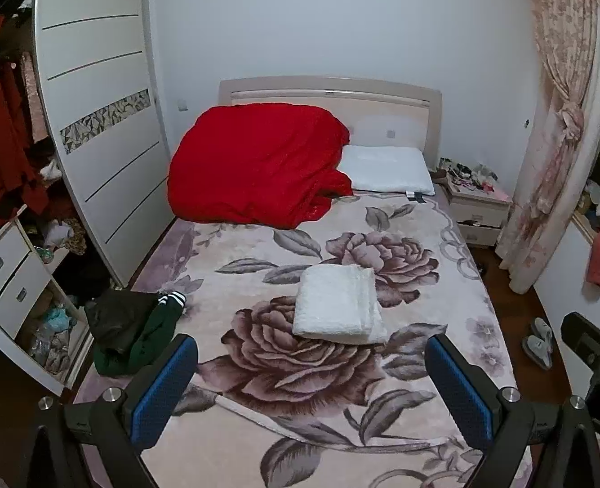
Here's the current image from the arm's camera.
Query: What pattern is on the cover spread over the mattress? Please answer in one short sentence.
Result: It has large purplish roses with grey leaves on a pale background.
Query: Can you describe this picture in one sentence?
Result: Two gripper arms with blue pads reach over a bed in a bedroom, with a bundled red quilt, a white pillow and folded items on it, an open wardrobe on the left and pink curtains on the right.
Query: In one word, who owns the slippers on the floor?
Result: Unknown
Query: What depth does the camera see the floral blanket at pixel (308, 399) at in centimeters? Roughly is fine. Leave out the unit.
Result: 62
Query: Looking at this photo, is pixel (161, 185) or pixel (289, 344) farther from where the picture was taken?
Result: pixel (161, 185)
